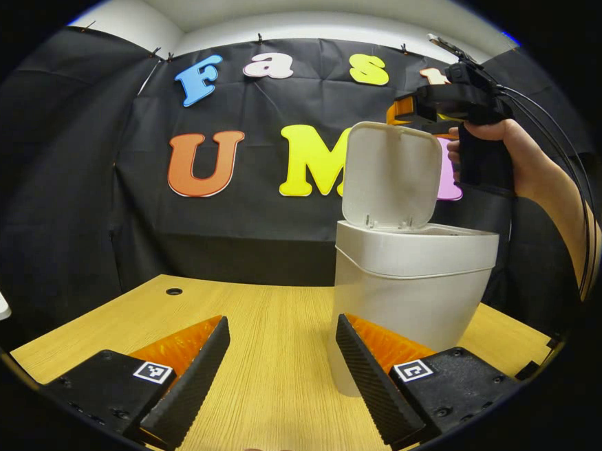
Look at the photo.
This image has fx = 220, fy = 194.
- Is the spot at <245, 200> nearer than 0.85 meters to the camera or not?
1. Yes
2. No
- 1
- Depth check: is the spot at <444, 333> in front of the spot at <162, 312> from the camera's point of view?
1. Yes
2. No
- 1
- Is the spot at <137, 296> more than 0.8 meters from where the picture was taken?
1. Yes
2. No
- 2
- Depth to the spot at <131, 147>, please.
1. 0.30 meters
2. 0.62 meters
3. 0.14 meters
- 2
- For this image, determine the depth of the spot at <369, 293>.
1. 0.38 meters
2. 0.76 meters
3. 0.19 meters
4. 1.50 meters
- 3
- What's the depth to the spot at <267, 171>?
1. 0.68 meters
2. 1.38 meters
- 1
